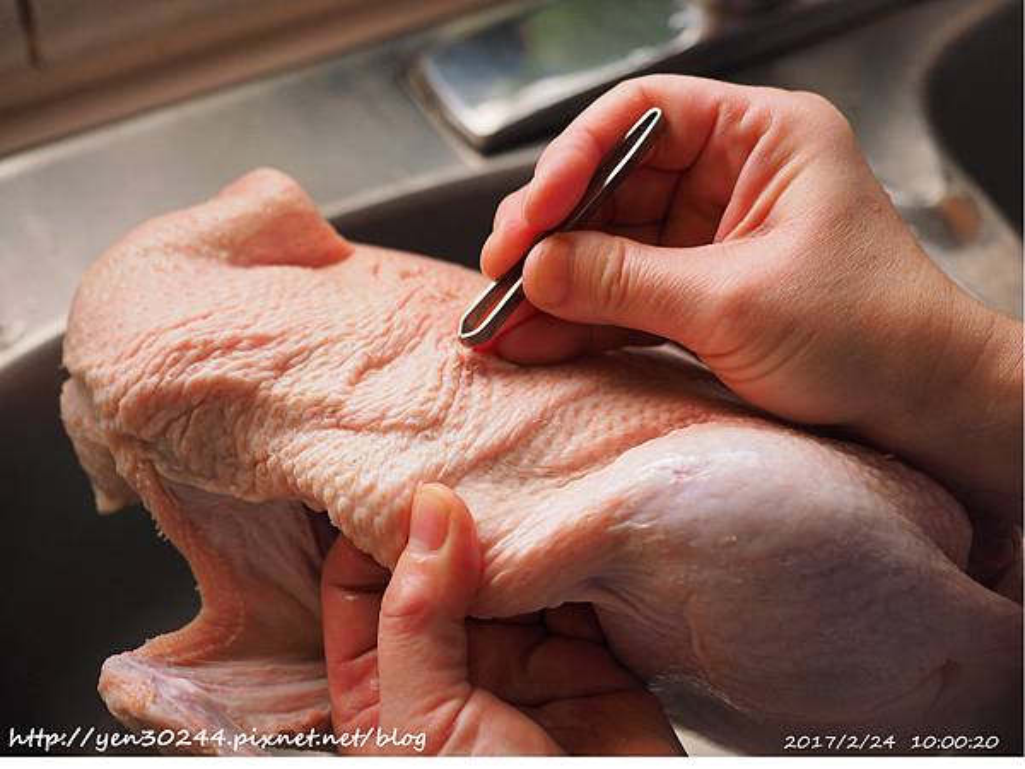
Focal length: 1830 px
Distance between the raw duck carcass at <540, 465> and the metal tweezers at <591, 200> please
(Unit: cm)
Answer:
8.5
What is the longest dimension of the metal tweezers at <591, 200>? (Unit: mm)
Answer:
94
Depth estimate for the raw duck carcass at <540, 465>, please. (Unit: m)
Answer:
0.545
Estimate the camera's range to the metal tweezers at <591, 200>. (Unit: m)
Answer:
0.565
